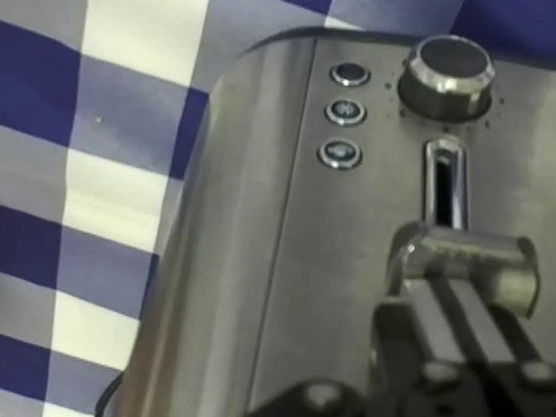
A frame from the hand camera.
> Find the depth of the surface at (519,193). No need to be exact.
~0.21 metres
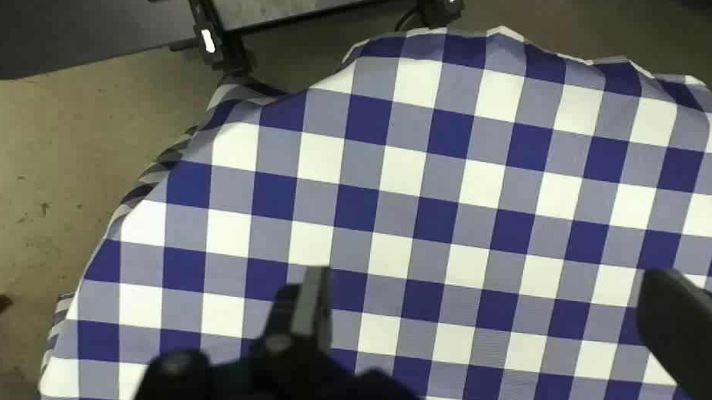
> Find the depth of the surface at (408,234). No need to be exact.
~0.56 metres
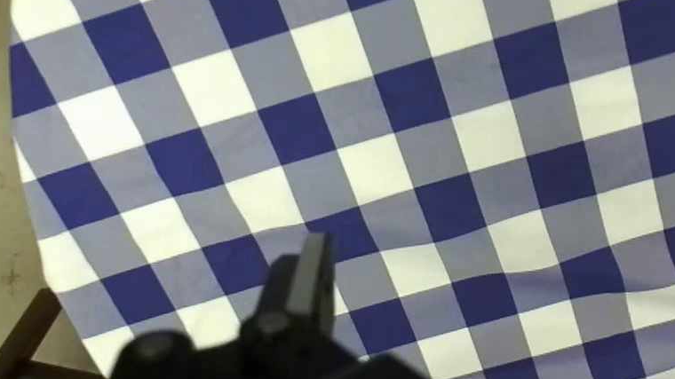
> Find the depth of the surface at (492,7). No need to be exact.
~0.40 metres
